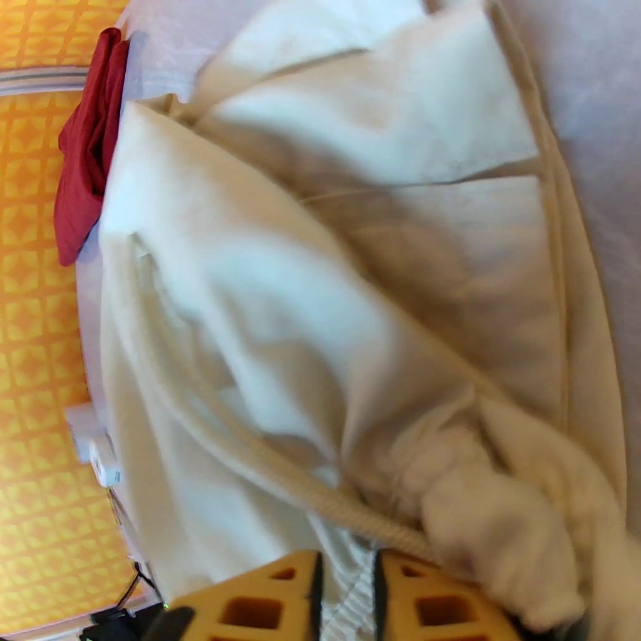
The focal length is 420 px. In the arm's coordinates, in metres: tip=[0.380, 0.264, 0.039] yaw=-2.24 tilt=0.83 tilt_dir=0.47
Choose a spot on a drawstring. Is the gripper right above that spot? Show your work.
Drawstring: pixel (310, 487)
Spot straight below the gripper: (425, 499)
Error right in the image ≈ -0.008 m
Error up in the image ≈ 0.017 m
Image right, in the arm's axes = (cos(yaw), sin(yaw)) = (cos(-2.24), sin(-2.24)) = (-0.620, -0.784)
Image up, in the arm's axes = (-sin(yaw), cos(yaw)) = (0.784, -0.620)
Move = error right × image right + error up × image up = -0.008 × (-0.620, -0.784) + 0.017 × (0.784, -0.620) = (0.018, -0.004) m
Target = tip + move = (0.380, 0.264) + (0.018, -0.004) = (0.398, 0.260) m
Distance to move = √(0.018² + (-0.004)²) = 0.018 m
Lined up (within 0.02 m)? 0.018 < 0.02, so yes
